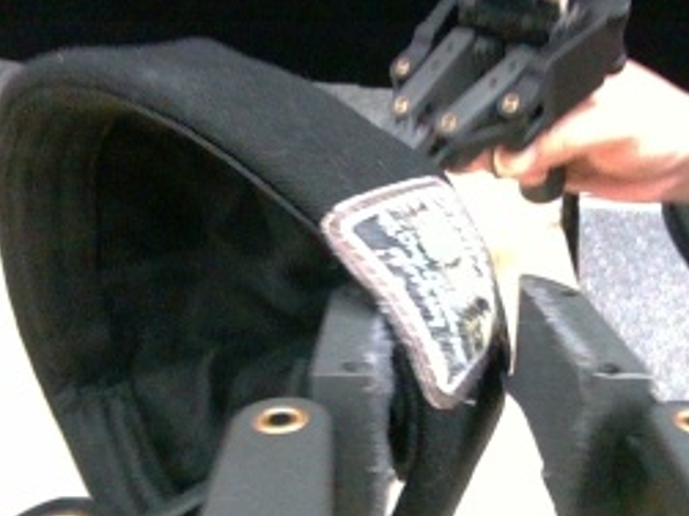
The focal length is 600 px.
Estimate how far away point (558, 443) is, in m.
0.083
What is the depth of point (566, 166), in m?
0.277
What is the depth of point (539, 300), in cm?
9.4
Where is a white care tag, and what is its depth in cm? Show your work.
Pixel: (402, 237)
Endpoints: (375, 191), (482, 360)
Apparent size = sqrt((482 - 375)^2 + (360 - 191)^2) = 200 px
True size: about 3.2 cm
Depth = focal length * true size / apparent size = 600 * 3.2 / 200 = 9.6 cm
